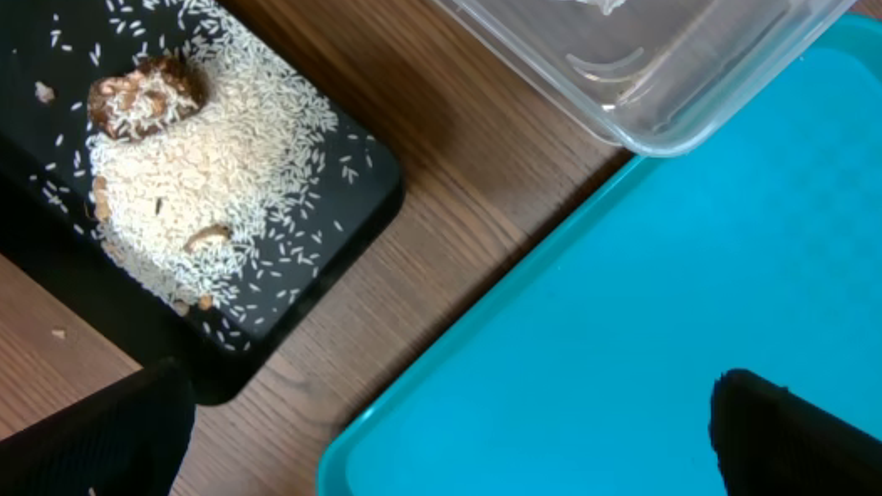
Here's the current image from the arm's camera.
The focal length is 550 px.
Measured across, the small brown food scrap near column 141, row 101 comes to 1.3in.
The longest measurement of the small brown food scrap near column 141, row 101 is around 2.5in.
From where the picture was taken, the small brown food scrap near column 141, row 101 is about 11.2in away.
